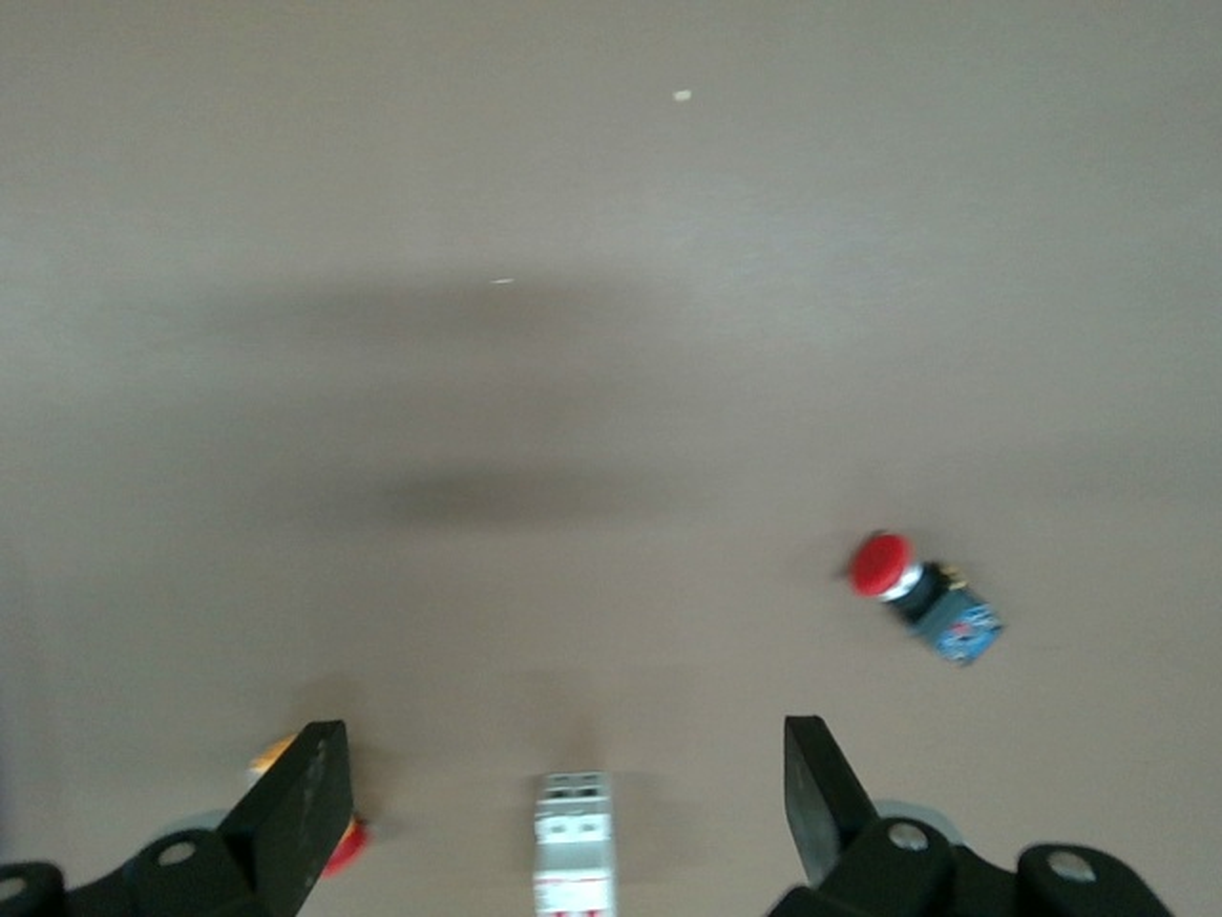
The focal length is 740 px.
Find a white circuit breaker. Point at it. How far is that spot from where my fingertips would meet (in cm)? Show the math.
Where the fingertips would meet: at (566, 730), depth: about 16.4 cm
White circuit breaker: at (575, 835), depth: about 40.7 cm
Forward = object depth - fingertip depth = 40.7 - 16.4 = 24.3 cm
Right of the fingertips: about -1.1 cm
Down from the fingertips: about 14.7 cm
Total distance = sqrt(forward^2 + right^2 + down^2) = sqrt(24.3^2 + (-1.1)^2 + 14.7^2) = 28.4 cm
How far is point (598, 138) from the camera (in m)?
0.36
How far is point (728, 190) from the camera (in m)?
0.37
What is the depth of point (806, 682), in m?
0.43
